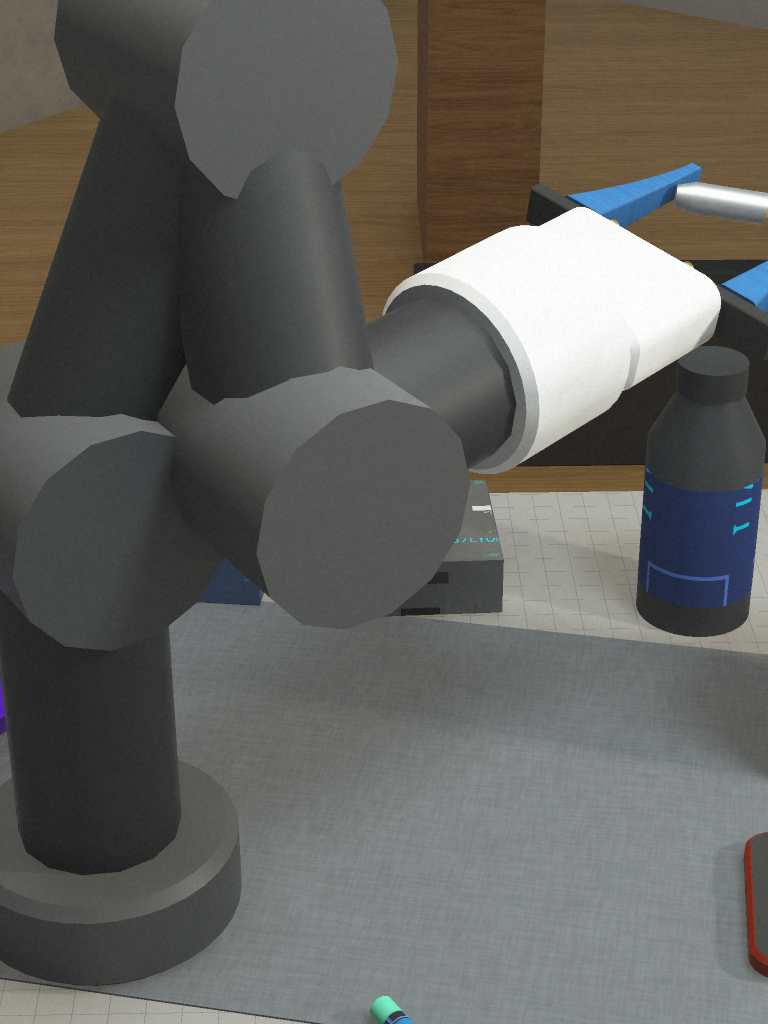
In this image, which is closer: point column 187, row 210 or point column 491, row 578?
(a) point column 187, row 210 (b) point column 491, row 578

(a)

Calculate the distance from the bottle located at column 701, row 499 to point column 350, row 637.
(a) 9.6 cm (b) 5.6 cm (c) 16.4 cm (d) 3.3 cm

(c)

How far off is the bottle located at column 701, row 499 from whoever took this picture?
(a) 177.4 cm (b) 83.7 cm (c) 376.0 cm

(b)

